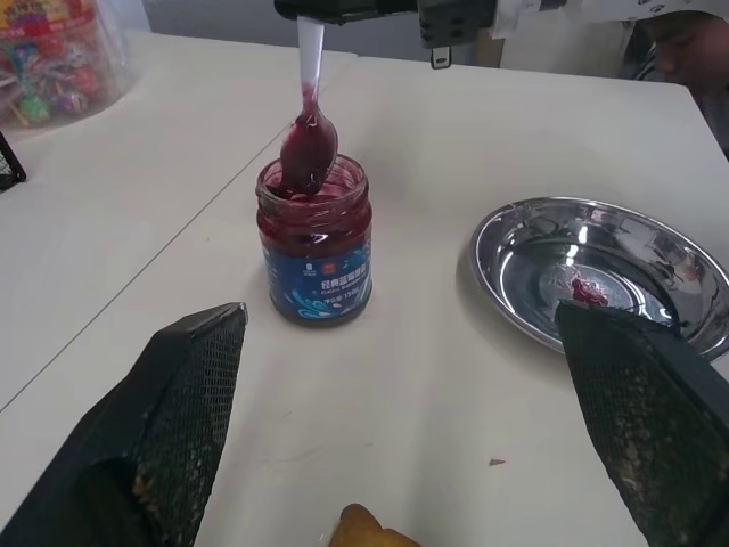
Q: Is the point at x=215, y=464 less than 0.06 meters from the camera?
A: No.
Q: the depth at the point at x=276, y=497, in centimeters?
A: 18.4
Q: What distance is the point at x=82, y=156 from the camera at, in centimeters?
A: 39.8
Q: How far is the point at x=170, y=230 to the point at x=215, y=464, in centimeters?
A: 27.0
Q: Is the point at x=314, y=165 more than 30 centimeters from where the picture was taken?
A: No.
